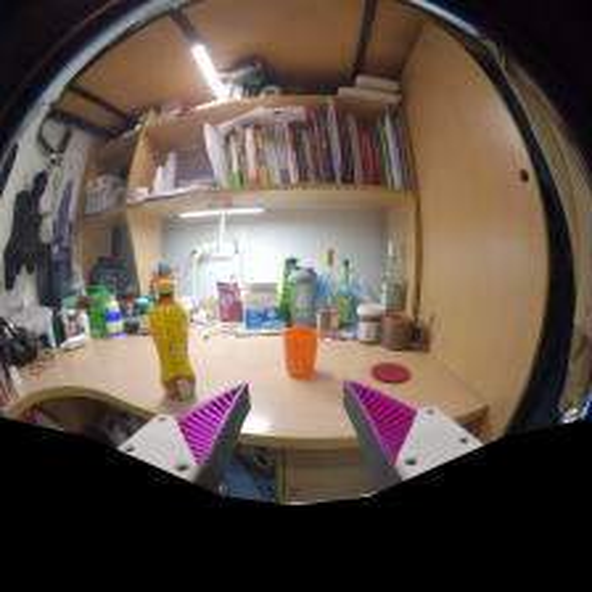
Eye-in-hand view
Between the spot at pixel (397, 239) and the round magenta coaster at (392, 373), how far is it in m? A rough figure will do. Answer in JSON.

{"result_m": 0.51}

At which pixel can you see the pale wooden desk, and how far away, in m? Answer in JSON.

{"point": [265, 405], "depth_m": 0.36}

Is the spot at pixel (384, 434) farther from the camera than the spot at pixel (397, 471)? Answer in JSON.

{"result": true}

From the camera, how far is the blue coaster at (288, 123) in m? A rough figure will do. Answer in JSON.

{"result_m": null}

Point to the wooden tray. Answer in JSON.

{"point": null}

